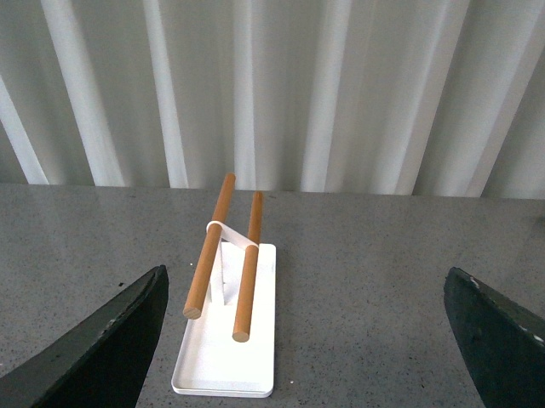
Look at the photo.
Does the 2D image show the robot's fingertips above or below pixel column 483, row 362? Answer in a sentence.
In the 2D image, the robot's fingertips are above pixel column 483, row 362.
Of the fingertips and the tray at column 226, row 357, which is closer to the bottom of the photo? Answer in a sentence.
The tray at column 226, row 357 is closer to the bottom edge than the fingertips.
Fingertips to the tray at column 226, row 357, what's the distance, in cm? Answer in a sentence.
The Euclidean distance from the gripper fingertips to the tray at column 226, row 357 is 31.6 cm.
